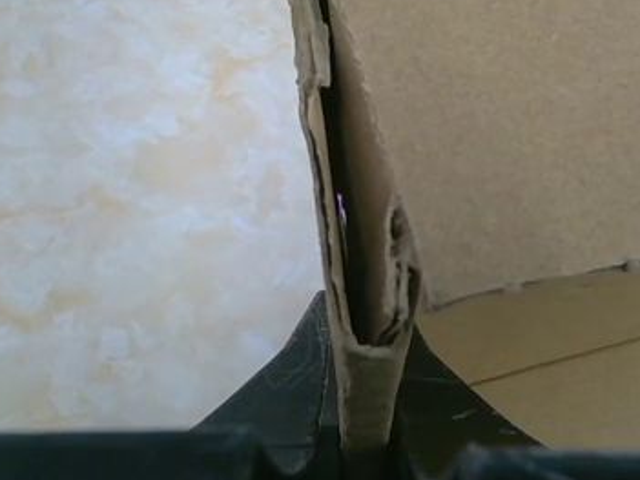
What depth would a depth sensor at the camera report for pixel column 405, row 449?
Options: 72 millimetres | 44 millimetres | 118 millimetres | 194 millimetres
Answer:
72 millimetres
Now determine: pixel column 281, row 395 or pixel column 57, row 216, which is farther from the camera?
Options: pixel column 281, row 395 | pixel column 57, row 216
Answer:
pixel column 57, row 216
Depth ordering question: pixel column 248, row 418 in front of pixel column 10, row 272 relative to the camera?
Options: Yes | No
Answer:
Yes
